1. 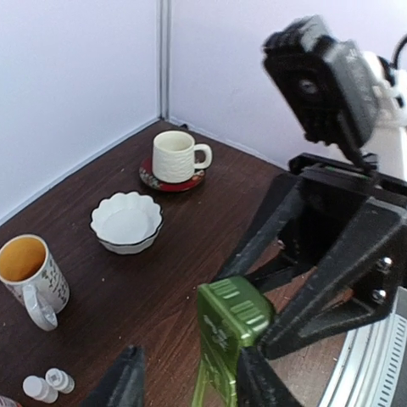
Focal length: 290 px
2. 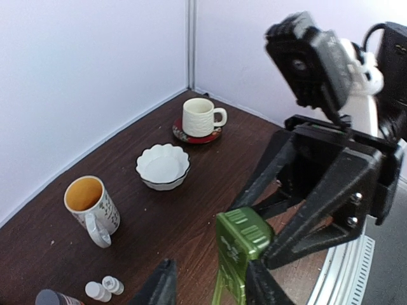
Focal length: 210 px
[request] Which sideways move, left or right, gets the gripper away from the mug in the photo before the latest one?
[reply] right
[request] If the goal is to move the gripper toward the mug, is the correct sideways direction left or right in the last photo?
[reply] left
